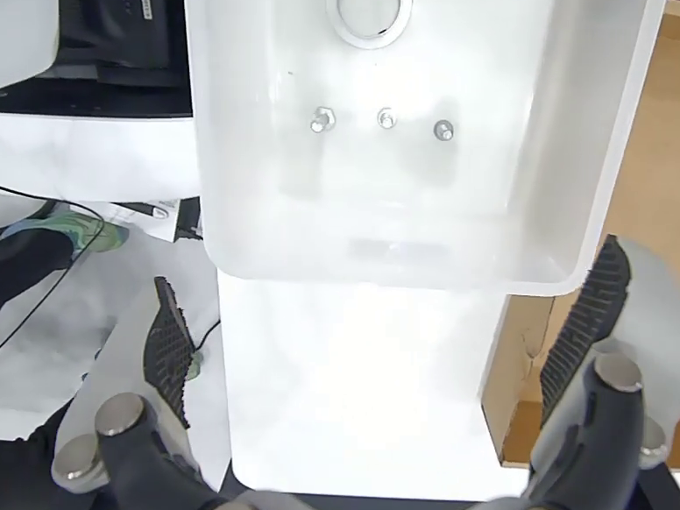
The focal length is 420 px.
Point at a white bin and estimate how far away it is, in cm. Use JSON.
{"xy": [528, 50], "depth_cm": 25.7}
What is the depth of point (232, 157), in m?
0.212
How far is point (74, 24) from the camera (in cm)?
59.8
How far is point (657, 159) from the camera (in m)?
0.288
